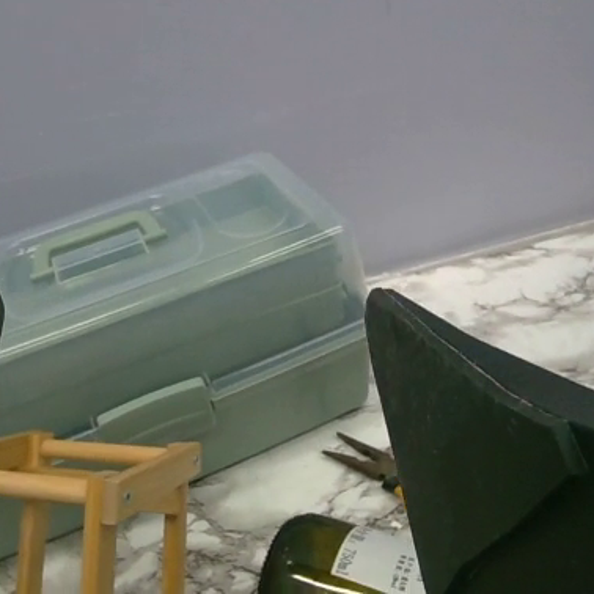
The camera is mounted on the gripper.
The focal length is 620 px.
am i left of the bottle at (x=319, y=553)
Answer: yes
